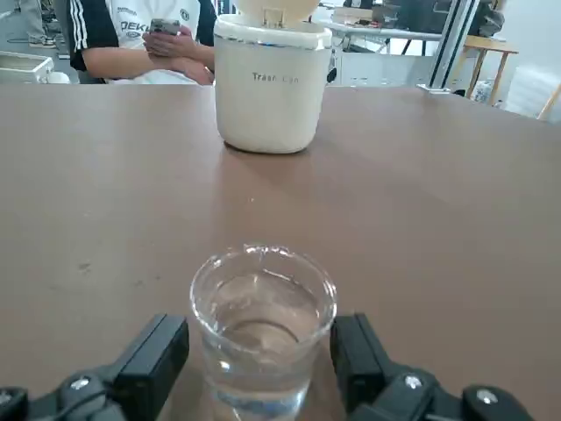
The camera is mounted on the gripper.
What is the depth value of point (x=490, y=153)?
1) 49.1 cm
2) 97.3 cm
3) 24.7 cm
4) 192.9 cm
1) 49.1 cm
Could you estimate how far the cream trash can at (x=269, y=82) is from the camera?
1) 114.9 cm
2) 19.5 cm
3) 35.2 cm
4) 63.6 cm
3) 35.2 cm
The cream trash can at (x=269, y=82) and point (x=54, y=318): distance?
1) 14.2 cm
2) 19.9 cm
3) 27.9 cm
3) 27.9 cm
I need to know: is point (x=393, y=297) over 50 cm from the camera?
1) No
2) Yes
1) No
